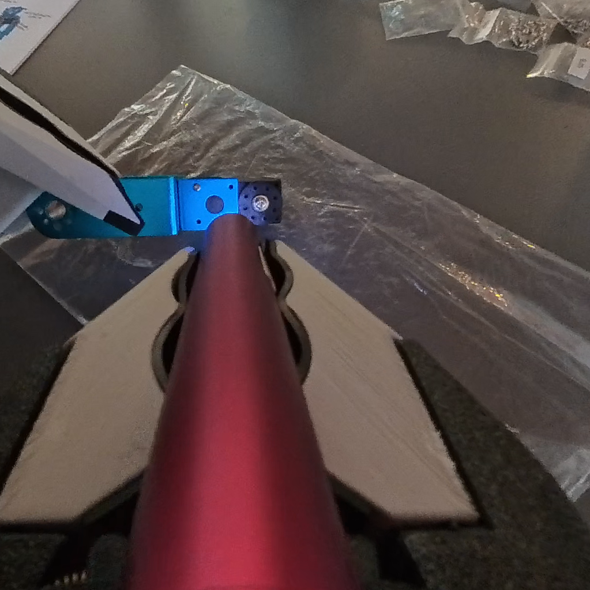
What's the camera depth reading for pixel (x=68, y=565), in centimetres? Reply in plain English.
I'd estimate 5.8 cm.
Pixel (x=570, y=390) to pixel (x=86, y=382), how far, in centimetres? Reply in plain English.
20.0 cm or so.
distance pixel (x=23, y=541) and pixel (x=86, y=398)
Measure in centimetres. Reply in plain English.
2.5 cm
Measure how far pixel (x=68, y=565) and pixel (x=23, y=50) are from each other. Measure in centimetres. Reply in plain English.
I'd say 39.0 cm.
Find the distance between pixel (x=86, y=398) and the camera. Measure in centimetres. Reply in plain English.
Its depth is about 7.7 cm.
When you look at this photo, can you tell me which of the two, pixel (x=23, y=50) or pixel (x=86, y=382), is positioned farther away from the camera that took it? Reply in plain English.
Farther: pixel (x=23, y=50)
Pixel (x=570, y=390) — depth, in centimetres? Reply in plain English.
21.0 cm, roughly.
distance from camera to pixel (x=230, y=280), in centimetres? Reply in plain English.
Depth: 9.5 cm.
